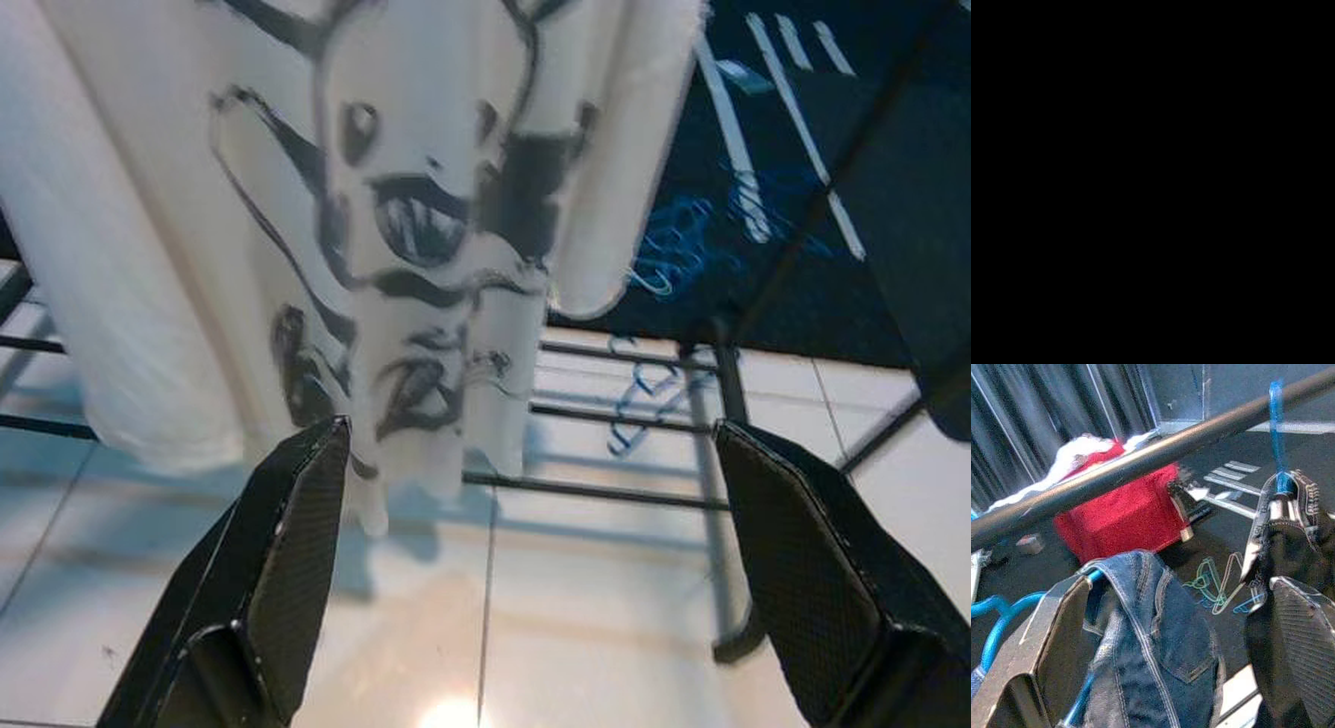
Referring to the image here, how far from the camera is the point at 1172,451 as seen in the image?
207 mm

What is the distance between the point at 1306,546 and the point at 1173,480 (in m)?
1.112

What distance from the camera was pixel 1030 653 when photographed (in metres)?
0.073

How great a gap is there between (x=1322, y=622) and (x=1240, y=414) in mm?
178

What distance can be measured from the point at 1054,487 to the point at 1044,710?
13.9 centimetres

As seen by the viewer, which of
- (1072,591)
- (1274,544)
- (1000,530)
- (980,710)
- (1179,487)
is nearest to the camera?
(980,710)

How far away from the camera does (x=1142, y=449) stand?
0.204 metres

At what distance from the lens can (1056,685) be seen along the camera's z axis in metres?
0.080

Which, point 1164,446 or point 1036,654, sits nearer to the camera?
point 1036,654

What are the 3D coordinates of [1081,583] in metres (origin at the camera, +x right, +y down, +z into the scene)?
(-0.023, 0.012, 0.102)

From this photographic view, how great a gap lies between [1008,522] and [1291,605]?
15.2cm

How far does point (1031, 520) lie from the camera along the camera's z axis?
0.183 metres

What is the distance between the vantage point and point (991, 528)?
17.3cm

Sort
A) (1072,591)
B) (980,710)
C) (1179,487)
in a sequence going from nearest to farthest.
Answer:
(980,710)
(1072,591)
(1179,487)

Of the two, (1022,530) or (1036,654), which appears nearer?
(1036,654)

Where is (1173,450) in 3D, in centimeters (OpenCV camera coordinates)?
(1.4, -6.4, 20.7)

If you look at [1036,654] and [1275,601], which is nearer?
[1036,654]

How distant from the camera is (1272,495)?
0.335 metres

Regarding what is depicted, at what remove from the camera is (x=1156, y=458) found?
20.4 cm

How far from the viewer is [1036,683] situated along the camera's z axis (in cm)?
7.0

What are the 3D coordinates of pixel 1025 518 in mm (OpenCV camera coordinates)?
(-74, -16, 182)

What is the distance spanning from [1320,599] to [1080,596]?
0.073 m

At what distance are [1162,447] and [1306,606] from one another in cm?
14.7
